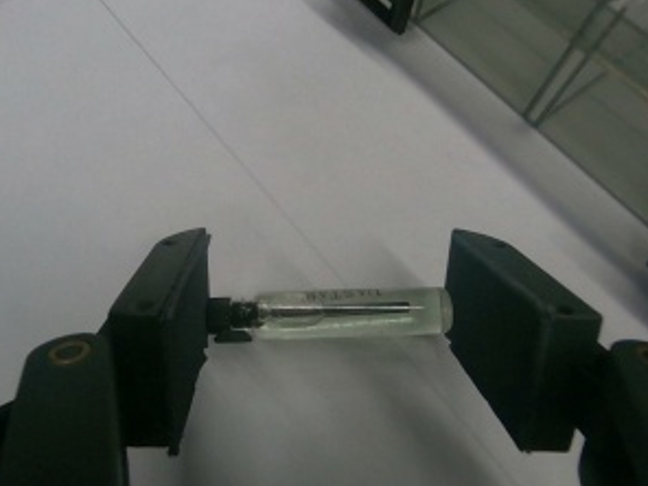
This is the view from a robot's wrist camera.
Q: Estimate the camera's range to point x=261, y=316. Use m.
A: Roughly 0.084 m.
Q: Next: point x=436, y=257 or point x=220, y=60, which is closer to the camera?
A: Point x=436, y=257 is closer to the camera.
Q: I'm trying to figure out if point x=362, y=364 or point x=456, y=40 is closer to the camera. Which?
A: Should be point x=362, y=364.
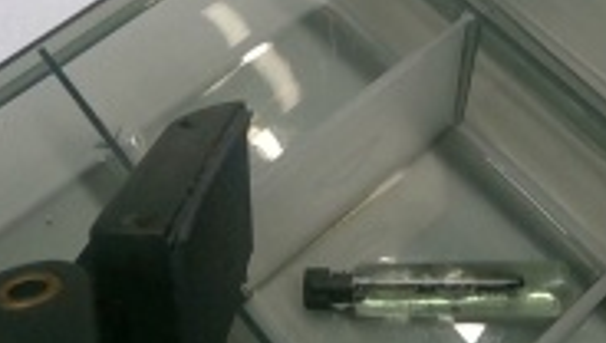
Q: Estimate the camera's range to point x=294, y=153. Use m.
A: Roughly 0.120 m.
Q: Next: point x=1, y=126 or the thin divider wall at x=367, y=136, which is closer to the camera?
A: The thin divider wall at x=367, y=136 is closer to the camera.
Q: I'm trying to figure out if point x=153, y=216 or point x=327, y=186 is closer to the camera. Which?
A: Should be point x=153, y=216.
